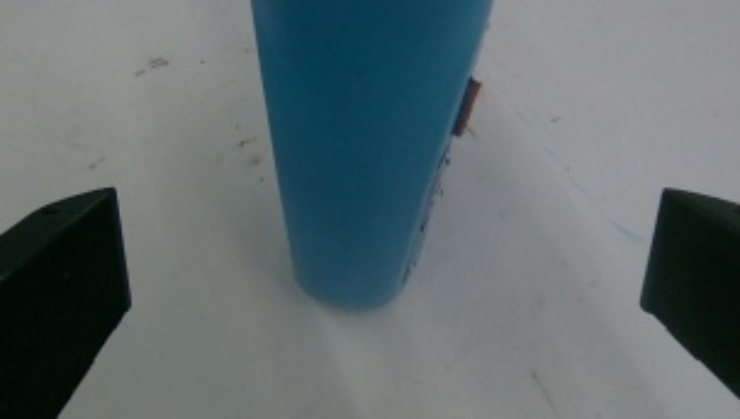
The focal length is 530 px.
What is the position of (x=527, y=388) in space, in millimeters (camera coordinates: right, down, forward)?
(53, 60, 187)

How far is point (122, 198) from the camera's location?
0.21 meters

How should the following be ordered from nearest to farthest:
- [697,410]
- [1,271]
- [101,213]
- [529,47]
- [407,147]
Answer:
1. [1,271]
2. [101,213]
3. [407,147]
4. [697,410]
5. [529,47]

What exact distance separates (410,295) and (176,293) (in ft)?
0.28

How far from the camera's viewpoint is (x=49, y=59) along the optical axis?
0.781 ft

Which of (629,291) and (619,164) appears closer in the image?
(629,291)

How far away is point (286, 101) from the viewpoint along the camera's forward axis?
0.10m

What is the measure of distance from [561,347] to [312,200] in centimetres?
11.7

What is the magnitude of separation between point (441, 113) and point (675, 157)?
0.588ft

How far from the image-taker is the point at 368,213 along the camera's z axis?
125 millimetres

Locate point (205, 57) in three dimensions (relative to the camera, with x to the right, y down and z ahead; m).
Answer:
(-0.079, -0.073, 0.244)

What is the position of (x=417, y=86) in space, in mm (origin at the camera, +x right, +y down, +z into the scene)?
(8, -21, 88)

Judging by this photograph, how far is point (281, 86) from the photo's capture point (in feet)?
0.31

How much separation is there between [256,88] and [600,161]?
15.4 cm

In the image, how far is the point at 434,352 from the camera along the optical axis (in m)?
0.19

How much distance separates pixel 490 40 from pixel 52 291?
0.770 ft

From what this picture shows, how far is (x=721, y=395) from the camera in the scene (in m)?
0.19

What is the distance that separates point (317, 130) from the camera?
9.9 cm

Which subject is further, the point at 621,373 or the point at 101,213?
the point at 621,373

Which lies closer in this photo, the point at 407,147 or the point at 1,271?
the point at 1,271

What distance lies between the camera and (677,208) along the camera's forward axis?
0.296ft

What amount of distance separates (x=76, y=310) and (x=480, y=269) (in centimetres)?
15.4

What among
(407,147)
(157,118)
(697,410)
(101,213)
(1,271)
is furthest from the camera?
(157,118)
